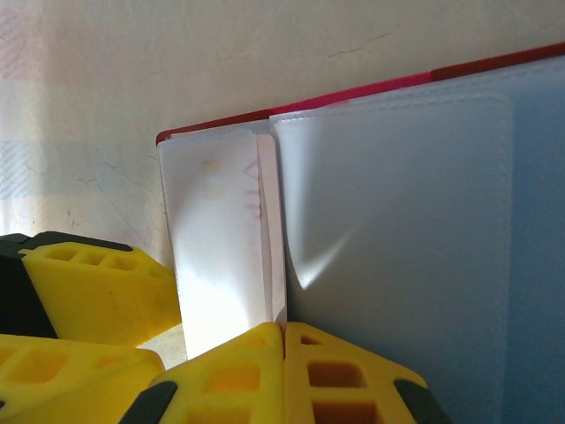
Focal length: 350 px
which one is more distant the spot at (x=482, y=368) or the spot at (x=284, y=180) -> The spot at (x=284, y=180)
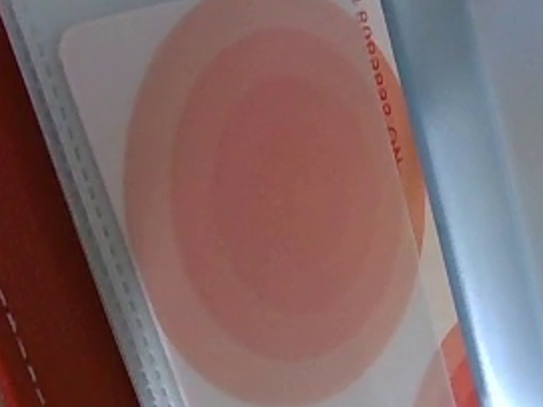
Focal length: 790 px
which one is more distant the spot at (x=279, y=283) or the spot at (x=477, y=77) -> The spot at (x=477, y=77)
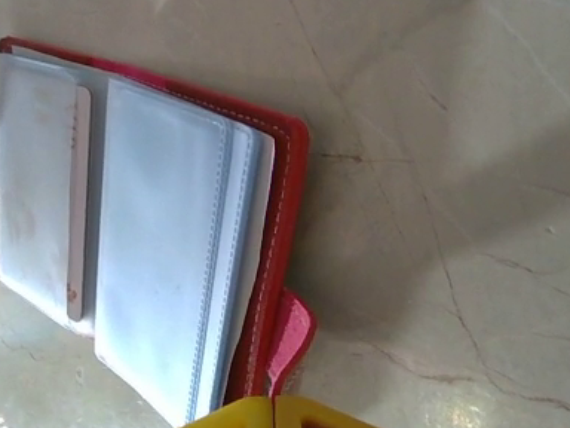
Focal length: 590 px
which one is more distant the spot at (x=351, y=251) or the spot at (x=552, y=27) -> The spot at (x=351, y=251)
